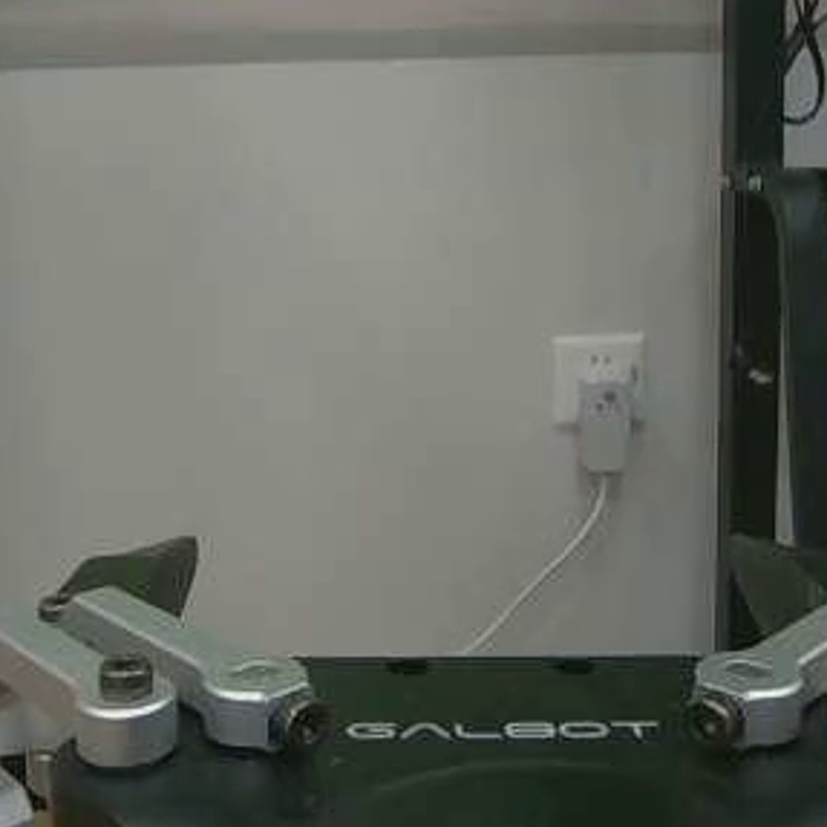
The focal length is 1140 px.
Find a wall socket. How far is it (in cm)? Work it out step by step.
Position in the image: (580, 355)
Opposite edges: (554, 380), (644, 380)
Size in pixels = 644 - 554 = 90 px
Real size ≈ 8.1 cm
Distance = focal length * real size / size in pixels = 1140 * 8.1 / 90 = 102.6 cm
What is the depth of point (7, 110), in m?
0.976
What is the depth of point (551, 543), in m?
1.065
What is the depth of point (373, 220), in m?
1.014
